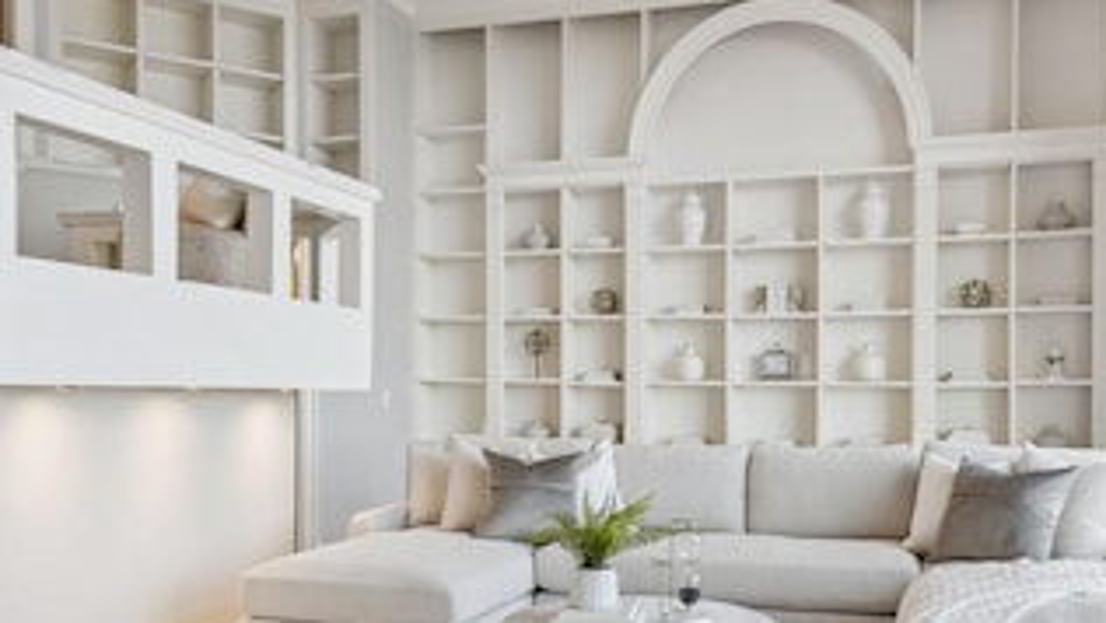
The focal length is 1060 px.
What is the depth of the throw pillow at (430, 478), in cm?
452.3
